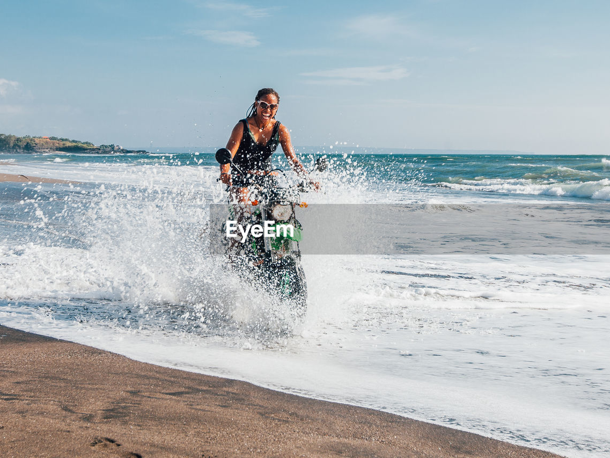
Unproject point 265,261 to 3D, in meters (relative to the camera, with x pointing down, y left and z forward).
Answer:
(0.29, 0.35, 4.26)

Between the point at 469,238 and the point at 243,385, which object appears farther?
the point at 469,238

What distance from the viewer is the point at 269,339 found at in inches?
152

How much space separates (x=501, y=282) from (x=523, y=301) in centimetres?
80

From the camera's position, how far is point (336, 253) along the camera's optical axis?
5897 millimetres

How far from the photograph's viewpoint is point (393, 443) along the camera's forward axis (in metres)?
2.22

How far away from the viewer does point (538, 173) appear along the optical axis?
1120 inches

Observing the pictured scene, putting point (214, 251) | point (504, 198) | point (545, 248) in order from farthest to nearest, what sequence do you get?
point (504, 198), point (545, 248), point (214, 251)

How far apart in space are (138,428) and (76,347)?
55.9 inches

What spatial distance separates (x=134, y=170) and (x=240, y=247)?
1150 inches

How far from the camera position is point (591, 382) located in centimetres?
316

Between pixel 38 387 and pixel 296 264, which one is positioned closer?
pixel 38 387

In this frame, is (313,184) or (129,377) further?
(313,184)

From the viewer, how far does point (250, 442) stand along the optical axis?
2121mm

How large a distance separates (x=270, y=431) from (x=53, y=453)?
906 millimetres

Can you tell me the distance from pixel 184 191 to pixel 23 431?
17.6ft

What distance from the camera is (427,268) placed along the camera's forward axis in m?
6.71

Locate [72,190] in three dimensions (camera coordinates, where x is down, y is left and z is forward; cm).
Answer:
(-136, 819, 1690)

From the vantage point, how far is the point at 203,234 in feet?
17.6

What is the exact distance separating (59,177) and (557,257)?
21830mm

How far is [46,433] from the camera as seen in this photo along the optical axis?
2081 millimetres

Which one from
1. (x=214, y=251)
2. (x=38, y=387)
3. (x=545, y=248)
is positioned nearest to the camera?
(x=38, y=387)

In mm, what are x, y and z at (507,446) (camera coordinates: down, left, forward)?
(1031, -960, 2235)
